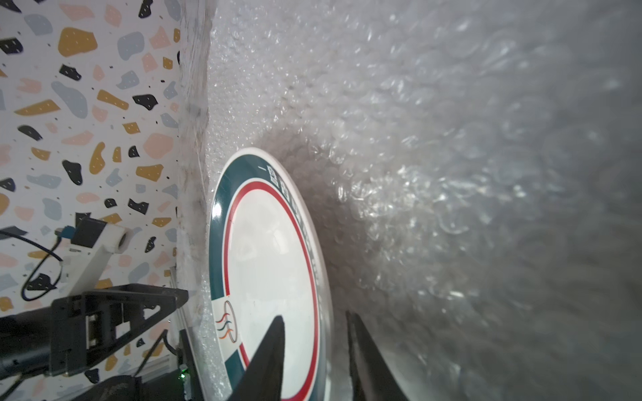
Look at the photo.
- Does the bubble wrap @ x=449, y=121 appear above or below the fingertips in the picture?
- Above.
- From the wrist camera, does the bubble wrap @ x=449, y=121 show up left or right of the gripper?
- Right.
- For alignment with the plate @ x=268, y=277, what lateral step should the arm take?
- 1.4 inches left.
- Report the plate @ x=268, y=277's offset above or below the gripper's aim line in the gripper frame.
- 1.2 inches down.
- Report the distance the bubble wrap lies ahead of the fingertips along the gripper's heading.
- 0.5 inches.
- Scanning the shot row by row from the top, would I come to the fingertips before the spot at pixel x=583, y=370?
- Yes.
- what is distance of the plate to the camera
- 6.3 inches.
